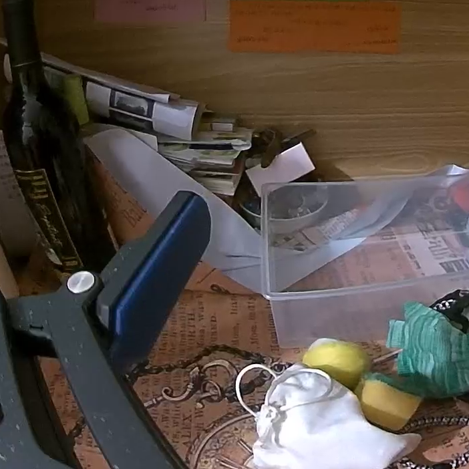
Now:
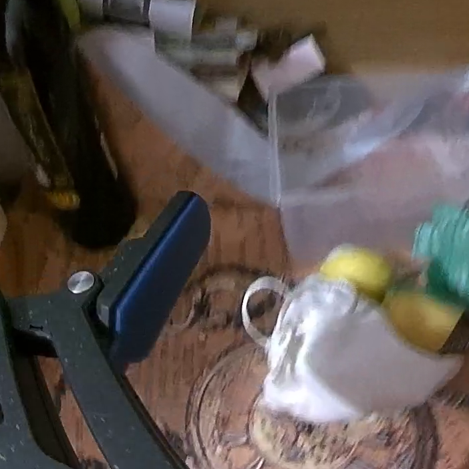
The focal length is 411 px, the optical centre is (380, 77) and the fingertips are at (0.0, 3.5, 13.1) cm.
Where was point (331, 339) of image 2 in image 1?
[311, 414]
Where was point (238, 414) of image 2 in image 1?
out of view
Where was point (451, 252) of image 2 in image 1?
[419, 344]
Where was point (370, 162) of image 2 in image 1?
[354, 256]
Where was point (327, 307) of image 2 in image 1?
[307, 389]
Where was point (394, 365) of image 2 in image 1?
[364, 438]
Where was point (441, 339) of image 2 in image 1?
[404, 419]
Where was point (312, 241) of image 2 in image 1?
[298, 329]
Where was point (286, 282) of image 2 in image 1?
[274, 365]
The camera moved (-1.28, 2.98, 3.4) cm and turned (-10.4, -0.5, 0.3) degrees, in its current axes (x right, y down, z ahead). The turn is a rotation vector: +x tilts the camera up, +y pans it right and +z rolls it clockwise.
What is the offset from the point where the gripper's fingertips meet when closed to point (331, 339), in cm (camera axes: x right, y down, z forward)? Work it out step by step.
Same point in image 1: (311, 414)
Lens distortion: too large to triangulate
Estimated depth ~ 14.8 cm
Right of the camera ~ -2.1 cm
Down from the camera ~ 11.1 cm
From the fingertips = (right, down, depth) - fingertips = (-2.1, 11.1, 14.8) - (0.0, 3.5, 13.1) = (-2.1, 7.6, 1.7) cm
Would closing now pinch that exact spot? no
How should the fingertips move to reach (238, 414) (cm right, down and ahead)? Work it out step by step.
Same point in image 1: out of view, so can't triangulate
Estimated depth ~ 15.4 cm
Right of the camera ~ -7.6 cm
Down from the camera ~ 18.1 cm
From the fingertips = (right, down, depth) - fingertips = (-7.6, 18.1, 15.4) - (0.0, 3.5, 13.1) = (-7.6, 14.6, 2.3) cm
Would closing now pinch that exact spot? no
